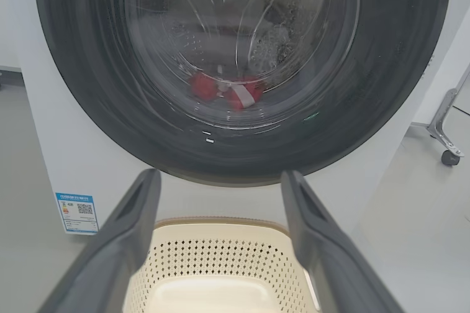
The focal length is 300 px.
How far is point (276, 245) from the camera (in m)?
0.497
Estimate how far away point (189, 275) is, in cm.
51.8
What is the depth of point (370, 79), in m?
0.379
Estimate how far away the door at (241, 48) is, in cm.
34.1
